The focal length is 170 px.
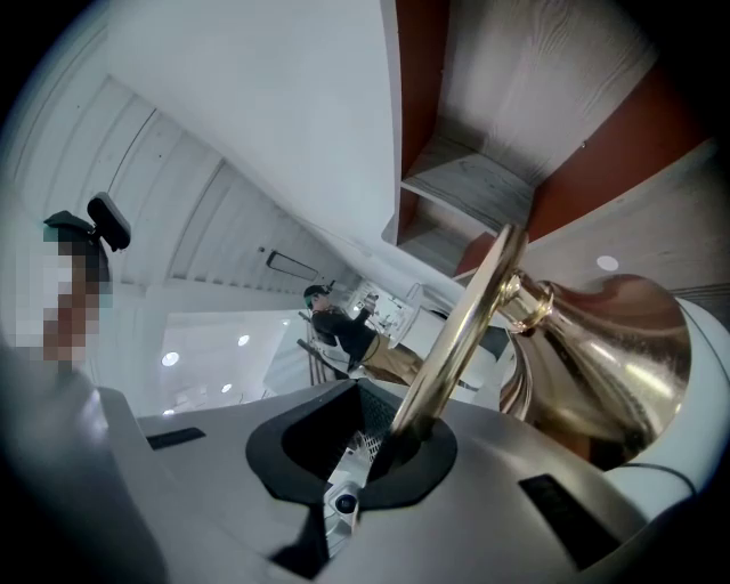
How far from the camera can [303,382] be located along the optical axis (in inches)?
155.69

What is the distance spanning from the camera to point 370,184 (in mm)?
548

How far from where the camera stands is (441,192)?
226 millimetres

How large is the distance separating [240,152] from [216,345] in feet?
13.57

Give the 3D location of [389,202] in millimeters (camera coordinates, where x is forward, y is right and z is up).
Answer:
(599, 94, 333)

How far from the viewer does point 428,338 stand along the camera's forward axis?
3.855ft

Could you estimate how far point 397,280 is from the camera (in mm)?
2181

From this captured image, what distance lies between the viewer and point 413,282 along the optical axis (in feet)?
5.79

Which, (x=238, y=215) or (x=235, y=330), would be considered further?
(x=235, y=330)

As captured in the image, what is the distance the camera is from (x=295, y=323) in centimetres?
521.5

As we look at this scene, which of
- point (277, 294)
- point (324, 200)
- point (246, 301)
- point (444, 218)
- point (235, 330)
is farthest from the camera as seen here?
point (235, 330)

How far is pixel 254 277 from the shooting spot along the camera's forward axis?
2.20 meters

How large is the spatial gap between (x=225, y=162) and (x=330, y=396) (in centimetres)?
194.7

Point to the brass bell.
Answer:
(615, 354)

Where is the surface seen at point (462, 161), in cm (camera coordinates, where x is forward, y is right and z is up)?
(22.3, 16.2, 21.6)

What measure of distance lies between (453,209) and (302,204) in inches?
55.09

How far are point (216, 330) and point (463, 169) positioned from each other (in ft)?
15.20

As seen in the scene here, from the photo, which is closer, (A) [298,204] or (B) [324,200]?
(B) [324,200]
